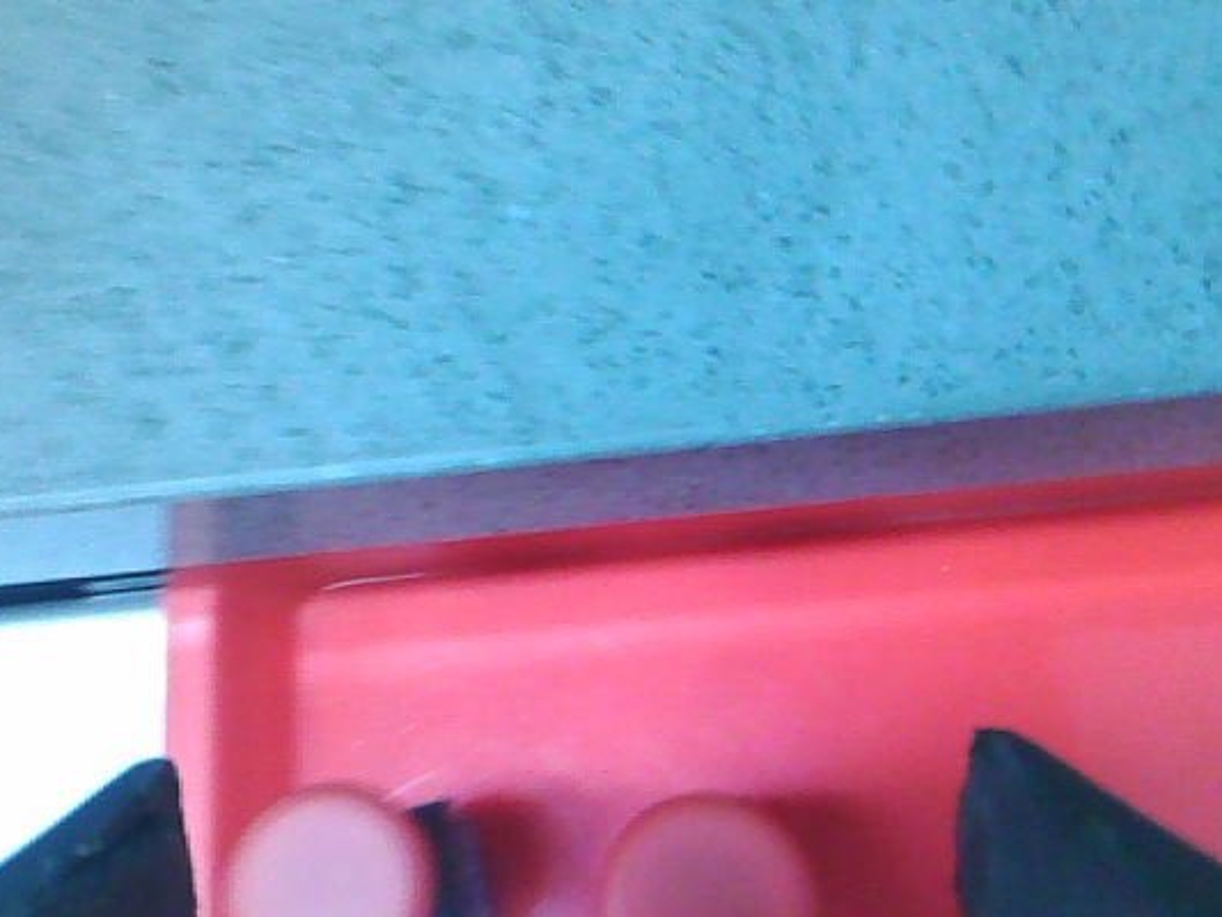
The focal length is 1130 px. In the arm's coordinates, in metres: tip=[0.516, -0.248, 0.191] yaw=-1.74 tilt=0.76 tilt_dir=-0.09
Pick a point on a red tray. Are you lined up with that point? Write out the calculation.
Red tray: pixel (808, 659)
Going straight down, the gripper lands at: (629, 901)
Offset right in the image ≈ 0.043 m
Offset up in the image ≈ 0.062 m
Image right, in the arm's axes = (cos(yaw), sin(yaw)) = (cos(-1.74), sin(-1.74)) = (-0.168, -0.986)
Image up, in the arm's axes = (-sin(yaw), cos(yaw)) = (0.986, -0.168)
Move = offset right × image right + offset up × image up = 0.043 × (-0.168, -0.986) + 0.062 × (0.986, -0.168) = (0.054, -0.053) m
New position = tip + move = (0.516, -0.248) + (0.054, -0.053) = (0.570, -0.301) m
Distance to move = √(0.054² + (-0.053)²) = 0.076 m
Lined up (within 0.02 m)? 0.076 ≥ 0.02, so no
